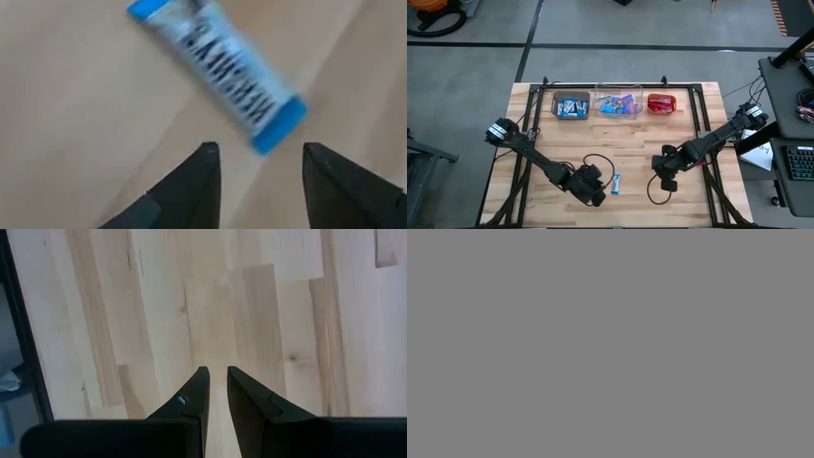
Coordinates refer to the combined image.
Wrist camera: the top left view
Does the candy at column 213, row 75 appear on the left or right relative to the tool tip?
[1] left
[2] right
1
Ignoring left-right and up-down, how far ahead of the fingers along the tool axis is the candy at column 213, row 75?
[1] 0.136 m
[2] 0.253 m
[3] 0.473 m
[4] 0.073 m
4
